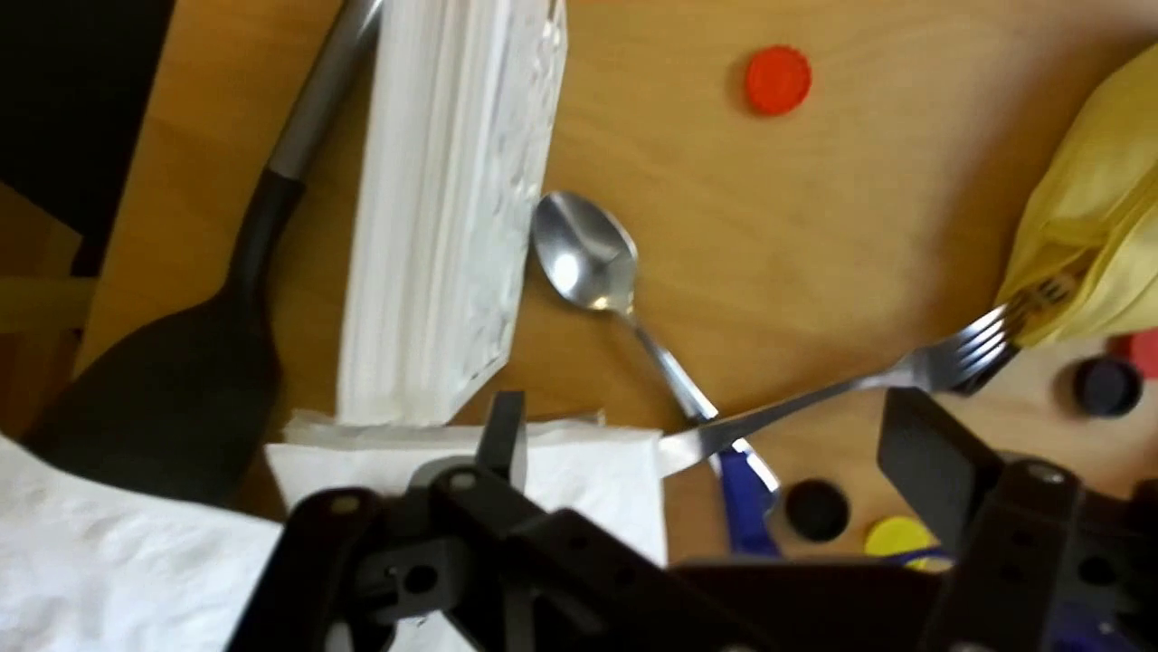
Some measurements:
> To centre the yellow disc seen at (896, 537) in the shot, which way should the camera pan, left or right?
right
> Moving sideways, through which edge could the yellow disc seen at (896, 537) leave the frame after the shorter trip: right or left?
right
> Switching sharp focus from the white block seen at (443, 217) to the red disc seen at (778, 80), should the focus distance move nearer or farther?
farther
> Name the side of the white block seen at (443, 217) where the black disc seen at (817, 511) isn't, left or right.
left
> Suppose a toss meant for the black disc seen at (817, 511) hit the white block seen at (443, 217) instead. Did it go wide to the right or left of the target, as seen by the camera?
left
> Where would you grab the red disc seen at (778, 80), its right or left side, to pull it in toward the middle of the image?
left
